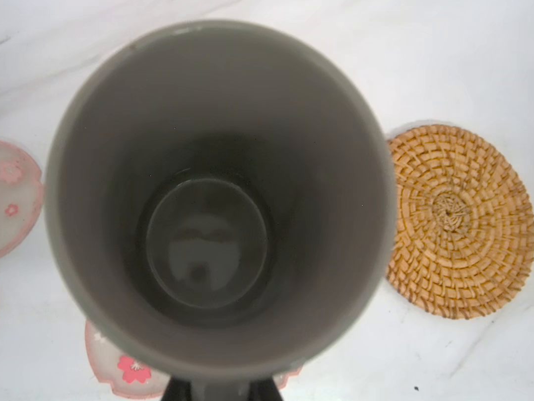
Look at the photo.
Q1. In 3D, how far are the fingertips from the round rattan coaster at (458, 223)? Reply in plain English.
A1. The round rattan coaster at (458, 223) is located 171 mm from the end effector's fingertips.

